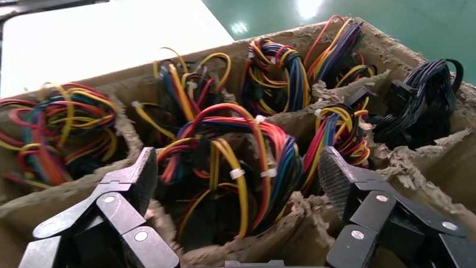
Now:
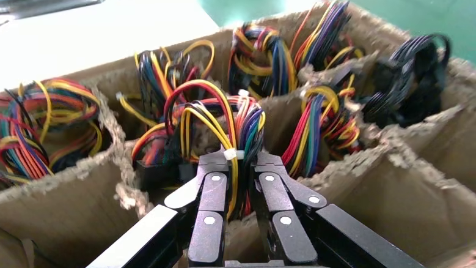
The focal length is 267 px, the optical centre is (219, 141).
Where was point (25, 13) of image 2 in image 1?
[33, 5]
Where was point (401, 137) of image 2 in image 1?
[410, 159]
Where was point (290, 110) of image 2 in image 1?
[302, 125]
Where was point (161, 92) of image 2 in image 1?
[179, 103]
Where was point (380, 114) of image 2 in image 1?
[392, 134]
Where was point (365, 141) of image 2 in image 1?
[375, 159]
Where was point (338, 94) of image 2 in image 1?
[352, 115]
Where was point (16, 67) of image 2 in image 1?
[24, 61]
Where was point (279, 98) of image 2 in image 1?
[293, 114]
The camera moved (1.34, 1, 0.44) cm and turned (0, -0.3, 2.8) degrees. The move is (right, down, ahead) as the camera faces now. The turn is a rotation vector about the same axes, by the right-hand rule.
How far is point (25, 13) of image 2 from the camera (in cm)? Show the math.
Match in image 1: (33, 5)
Lens distortion: small
Corrected for the turn = (33, 5) rotated by (0, 0.3, -2.8) degrees = (29, 15)
Shift in x = 29 − 25 = 4 px, too small to triangulate
Depth by eye ≈ 142.4 cm
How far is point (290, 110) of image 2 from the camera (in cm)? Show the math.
Match in image 1: (302, 125)
Lens distortion: small
Corrected for the turn = (302, 125) rotated by (0, 0.3, -2.8) degrees = (303, 121)
Shift in x = 303 − 290 = 13 px
Pixels from centre = 303 − 219 = 84 px
Depth = (focal length × move right − pixels from centre × move ahead) / shift = (267 × 1.34 − 84 × 0.44) / 13 = (357.78 − 36.96) / 13 = 320.82 / 13 = 24.7 cm
